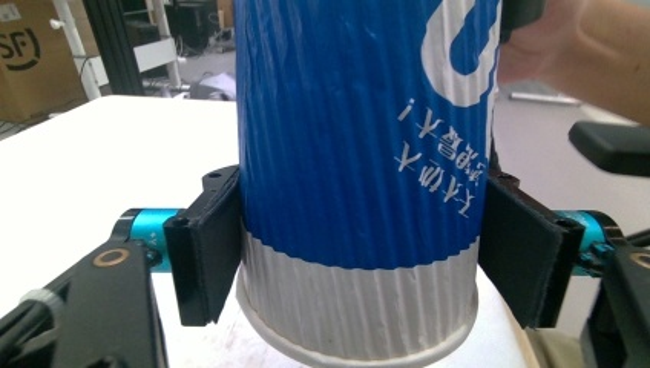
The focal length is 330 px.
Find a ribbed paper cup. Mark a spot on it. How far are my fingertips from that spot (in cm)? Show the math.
Where the fingertips would meet: pixel (353, 205), depth ≈ 11.4 cm
Ribbed paper cup: pixel (367, 72), depth ≈ 5.9 cm
Ahead = object depth - fingertip depth = 5.9 - 11.4 = -5.5 cm
Right of the fingertips ≈ -0.2 cm
Down from the fingertips ≈ -2.7 cm
Straight-line distance = sqrt(ahead^2 + right^2 + down^2) = sqrt((-5.5)^2 + (-0.2)^2 + (-2.7)^2) = 6.1 cm
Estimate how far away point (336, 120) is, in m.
0.062
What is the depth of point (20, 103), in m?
1.905
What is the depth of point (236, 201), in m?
0.091
